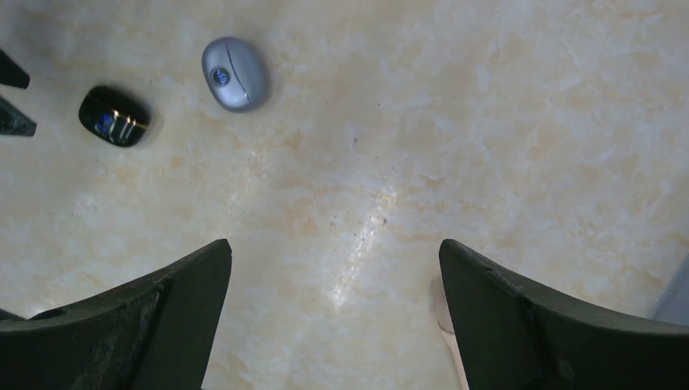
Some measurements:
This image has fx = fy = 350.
(1) How far back from the lens is pixel (418, 41) in centimetres?
Solution: 32.3 centimeters
(2) Judging from the image, how far is pixel (209, 52) from pixel (602, 234) in centimetres?
Solution: 42.3 centimeters
(3) Pixel (209, 52) — depth in centimetres?
Solution: 29.1 centimeters
